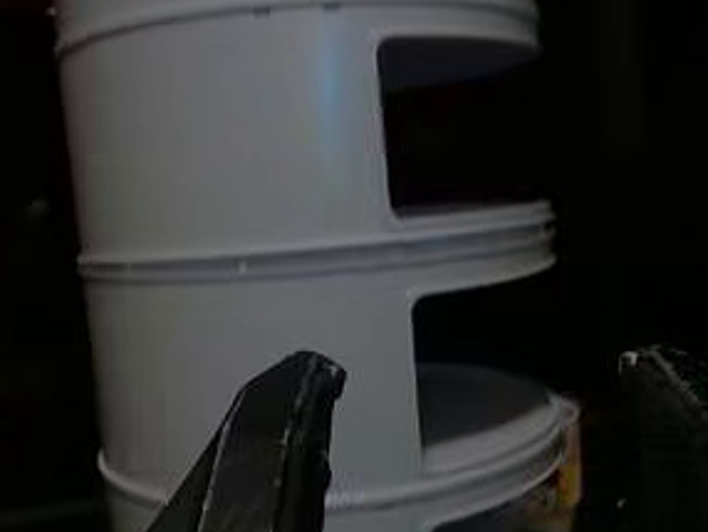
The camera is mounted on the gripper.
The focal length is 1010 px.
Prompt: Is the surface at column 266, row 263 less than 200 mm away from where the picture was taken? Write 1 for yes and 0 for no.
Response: 0

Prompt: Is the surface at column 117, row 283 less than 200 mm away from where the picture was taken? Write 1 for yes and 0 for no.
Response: 0

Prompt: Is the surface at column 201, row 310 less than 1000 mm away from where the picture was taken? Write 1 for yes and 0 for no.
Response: 1

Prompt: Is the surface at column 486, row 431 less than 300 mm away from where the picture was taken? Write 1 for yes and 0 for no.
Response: 0

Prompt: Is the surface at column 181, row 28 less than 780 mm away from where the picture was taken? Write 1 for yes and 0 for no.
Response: 1

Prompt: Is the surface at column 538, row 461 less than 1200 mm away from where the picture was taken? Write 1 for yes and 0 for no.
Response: 1

